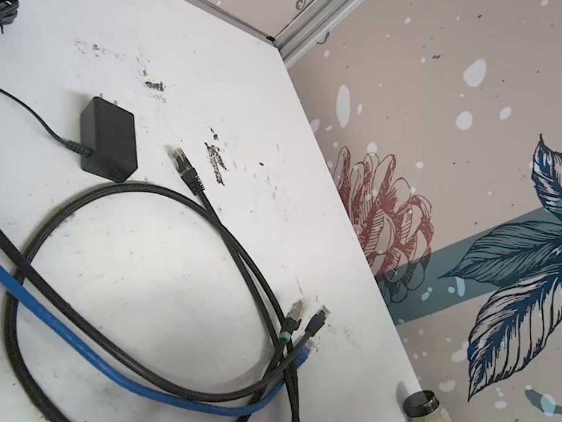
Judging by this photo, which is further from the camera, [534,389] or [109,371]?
[534,389]

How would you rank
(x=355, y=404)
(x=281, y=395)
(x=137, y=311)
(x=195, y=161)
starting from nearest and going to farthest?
1. (x=137, y=311)
2. (x=281, y=395)
3. (x=195, y=161)
4. (x=355, y=404)

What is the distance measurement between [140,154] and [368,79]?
1.573 ft

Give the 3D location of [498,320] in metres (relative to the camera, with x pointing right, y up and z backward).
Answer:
(0.324, -0.157, -0.624)

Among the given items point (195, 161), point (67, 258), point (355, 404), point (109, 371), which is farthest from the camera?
point (355, 404)

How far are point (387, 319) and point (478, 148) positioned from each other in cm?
27.0

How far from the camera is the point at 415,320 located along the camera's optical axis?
2.259ft

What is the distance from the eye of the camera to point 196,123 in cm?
44.4

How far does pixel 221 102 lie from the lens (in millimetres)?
502

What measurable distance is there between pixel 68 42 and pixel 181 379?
275mm

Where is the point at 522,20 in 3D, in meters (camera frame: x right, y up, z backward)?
(0.319, 0.233, -0.605)

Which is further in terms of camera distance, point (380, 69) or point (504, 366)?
point (380, 69)

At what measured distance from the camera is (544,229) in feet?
1.945

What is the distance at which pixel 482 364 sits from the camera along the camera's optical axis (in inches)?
25.06

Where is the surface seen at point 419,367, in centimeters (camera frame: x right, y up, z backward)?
(23.4, -25.1, -68.7)

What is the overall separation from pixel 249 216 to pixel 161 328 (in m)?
0.182

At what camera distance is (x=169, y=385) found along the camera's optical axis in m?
0.254

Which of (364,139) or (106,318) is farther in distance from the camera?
(364,139)

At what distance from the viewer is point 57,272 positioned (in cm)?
24.7

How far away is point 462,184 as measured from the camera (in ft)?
2.123

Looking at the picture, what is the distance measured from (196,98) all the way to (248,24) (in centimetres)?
30.8

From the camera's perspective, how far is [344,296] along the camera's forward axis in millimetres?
541

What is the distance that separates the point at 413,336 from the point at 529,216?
24.4 cm
